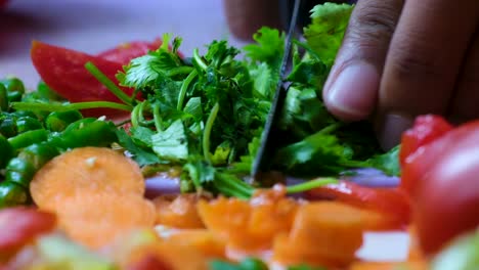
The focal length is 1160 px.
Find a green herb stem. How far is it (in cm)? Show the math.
Pixel: (69, 106)
Endpoints: (11, 105), (131, 106)
Span in the image = √((131 - 11)² + (106 - 105)²) = 120 px
Real span ≈ 3.4 cm
Distance from the camera = focal length × real span / span in the image = 1160 × 3.4 / 120 = 32.9 cm
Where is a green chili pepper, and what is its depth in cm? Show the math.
Pixel: (86, 135)
Endpoints: (50, 140), (115, 131)
Span in the image = √((115 - 50)² + (140 - 131)²) = 66 px
Real span ≈ 1.7 cm
Distance from the camera = focal length × real span / span in the image = 1160 × 1.7 / 66 = 29.9 cm
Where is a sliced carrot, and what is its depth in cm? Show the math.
Pixel: (85, 176)
Endpoints: (30, 184), (139, 169)
Span in the image = √((139 - 30)² + (184 - 169)²) = 110 px
Real span ≈ 2.8 cm
Distance from the camera = focal length × real span / span in the image = 1160 × 2.8 / 110 = 29.5 cm
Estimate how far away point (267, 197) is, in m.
0.270
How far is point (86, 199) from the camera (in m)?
0.278
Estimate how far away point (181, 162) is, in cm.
29.8
